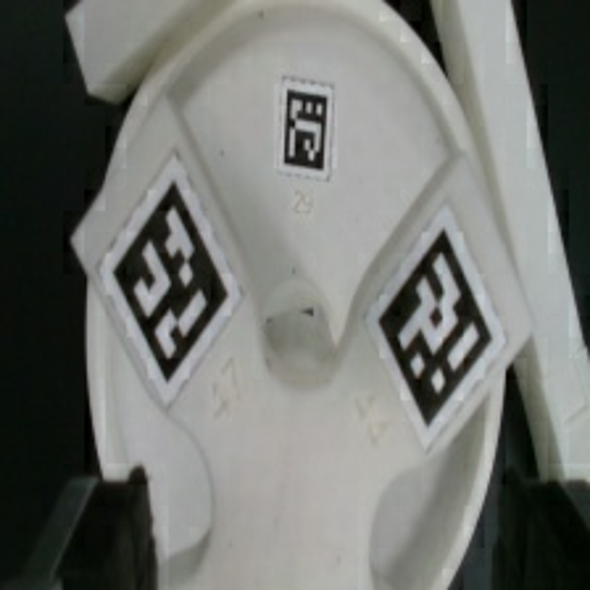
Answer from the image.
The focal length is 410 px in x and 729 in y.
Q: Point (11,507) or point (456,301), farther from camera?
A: Point (11,507) is the farther one.
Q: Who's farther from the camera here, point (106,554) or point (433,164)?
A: The farther one is point (433,164).
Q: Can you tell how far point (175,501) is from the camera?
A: Close to 22.3 cm.
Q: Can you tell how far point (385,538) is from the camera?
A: About 22.1 cm from the camera.
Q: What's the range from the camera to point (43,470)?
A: It's roughly 22.6 cm from the lens.
